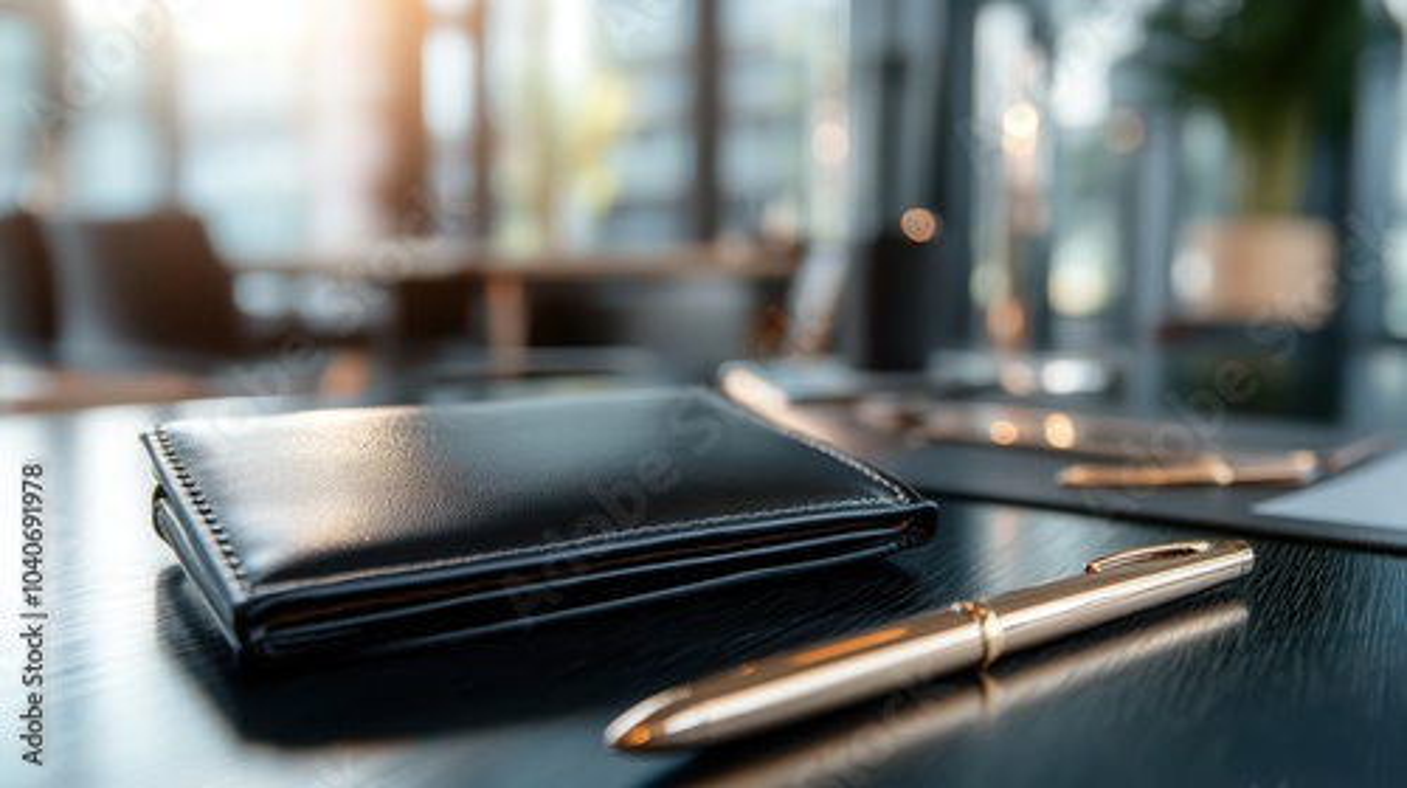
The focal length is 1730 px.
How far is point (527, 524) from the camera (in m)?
0.28
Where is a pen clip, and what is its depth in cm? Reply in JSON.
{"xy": [1146, 555], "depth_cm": 30.3}
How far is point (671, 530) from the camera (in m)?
0.29
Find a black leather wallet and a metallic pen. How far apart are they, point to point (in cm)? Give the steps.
Black leather wallet: pixel (499, 513), depth ≈ 28.4 cm
Metallic pen: pixel (921, 648), depth ≈ 24.8 cm
Offset in the image plane ≈ 6.7 cm
Depth offset = 28.4 - 24.8 = 3.6 cm
Straight-line distance = sqrt(offset in the image plane^2 + depth offset^2) = sqrt(6.7^2 + 3.6^2) = 7.6 cm
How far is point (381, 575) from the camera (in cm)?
26.2
